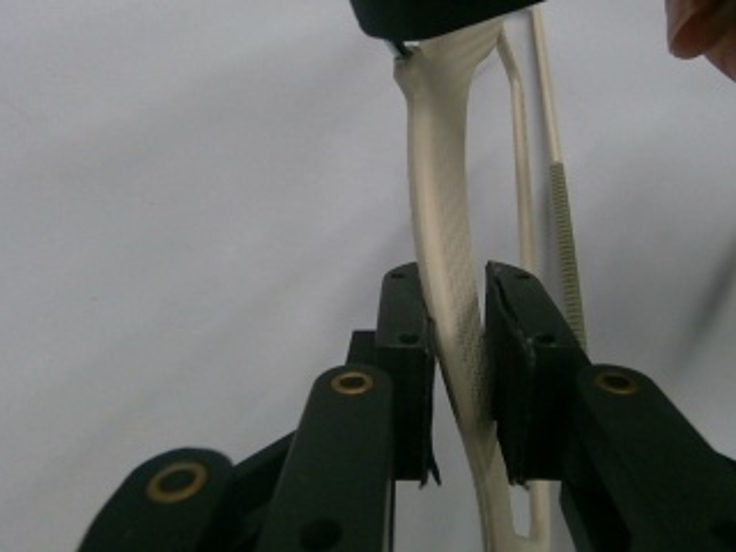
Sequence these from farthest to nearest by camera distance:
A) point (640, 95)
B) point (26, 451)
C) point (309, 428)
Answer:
point (640, 95) > point (26, 451) > point (309, 428)

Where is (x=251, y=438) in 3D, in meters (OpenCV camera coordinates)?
(-0.033, 0.047, 0.148)

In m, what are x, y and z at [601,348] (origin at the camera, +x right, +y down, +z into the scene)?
(0.088, 0.027, 0.182)

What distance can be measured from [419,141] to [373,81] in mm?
160

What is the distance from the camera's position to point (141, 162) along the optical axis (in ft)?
0.612

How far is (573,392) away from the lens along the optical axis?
0.232ft

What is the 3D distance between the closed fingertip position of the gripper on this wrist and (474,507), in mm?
73

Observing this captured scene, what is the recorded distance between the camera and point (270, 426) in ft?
0.493

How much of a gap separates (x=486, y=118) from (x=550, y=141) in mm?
33

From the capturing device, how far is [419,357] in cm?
7.7

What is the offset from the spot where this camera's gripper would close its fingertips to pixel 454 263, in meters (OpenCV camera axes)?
(-0.003, -0.010, -0.024)

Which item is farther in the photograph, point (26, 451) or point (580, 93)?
point (580, 93)

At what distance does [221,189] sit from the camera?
187 mm

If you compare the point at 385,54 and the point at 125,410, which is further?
the point at 385,54

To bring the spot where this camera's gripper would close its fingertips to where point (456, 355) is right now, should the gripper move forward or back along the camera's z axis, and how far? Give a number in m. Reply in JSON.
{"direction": "back", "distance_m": 0.026}

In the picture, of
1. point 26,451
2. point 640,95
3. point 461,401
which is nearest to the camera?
point 461,401

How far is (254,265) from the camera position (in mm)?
174

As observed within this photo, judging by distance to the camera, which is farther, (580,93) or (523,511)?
(580,93)

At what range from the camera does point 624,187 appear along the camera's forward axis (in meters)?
0.225

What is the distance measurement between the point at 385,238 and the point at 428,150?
106 millimetres

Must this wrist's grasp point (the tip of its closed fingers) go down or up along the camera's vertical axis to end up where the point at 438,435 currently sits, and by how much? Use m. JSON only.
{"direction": "down", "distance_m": 0.043}

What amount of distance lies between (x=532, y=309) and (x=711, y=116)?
262 mm

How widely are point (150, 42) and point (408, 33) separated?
18.0 centimetres

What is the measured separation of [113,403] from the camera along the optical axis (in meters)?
0.147

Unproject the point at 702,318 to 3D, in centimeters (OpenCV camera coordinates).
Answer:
(13.9, 1.8, 19.7)

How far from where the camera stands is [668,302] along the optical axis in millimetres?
198
